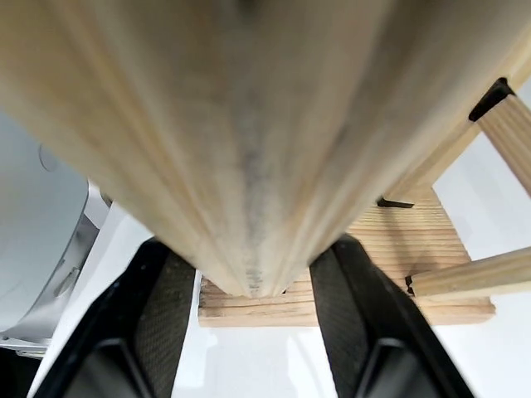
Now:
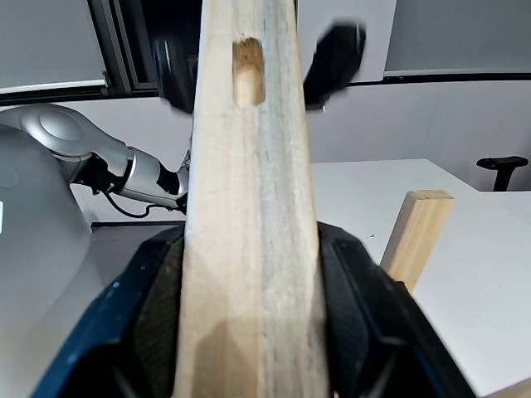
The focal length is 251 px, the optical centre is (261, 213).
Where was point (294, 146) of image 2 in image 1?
moved
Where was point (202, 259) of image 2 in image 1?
moved
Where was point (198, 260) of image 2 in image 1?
moved
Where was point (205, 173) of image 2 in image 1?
moved
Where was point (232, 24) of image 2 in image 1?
out of view
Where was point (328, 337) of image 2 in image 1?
on the gripper
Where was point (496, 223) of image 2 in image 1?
out of view
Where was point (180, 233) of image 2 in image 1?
on the gripper
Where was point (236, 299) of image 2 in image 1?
moved
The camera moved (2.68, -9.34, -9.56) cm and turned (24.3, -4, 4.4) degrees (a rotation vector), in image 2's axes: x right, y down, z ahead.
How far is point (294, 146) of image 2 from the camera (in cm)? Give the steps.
Match in image 1: it moved, so can't triangulate
Depth by eye ≈ 8.8 cm
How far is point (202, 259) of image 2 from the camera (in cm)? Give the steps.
Match in image 1: it moved, so can't triangulate
Depth by eye ≈ 7.5 cm
